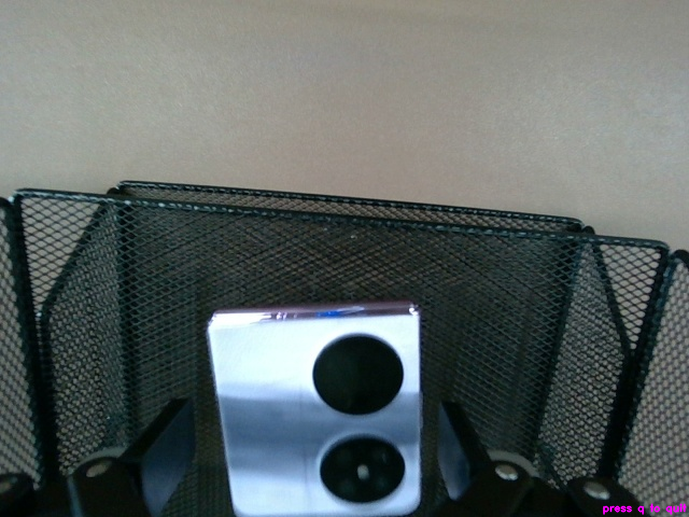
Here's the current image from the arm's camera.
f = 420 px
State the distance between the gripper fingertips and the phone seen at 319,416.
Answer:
2.9 centimeters
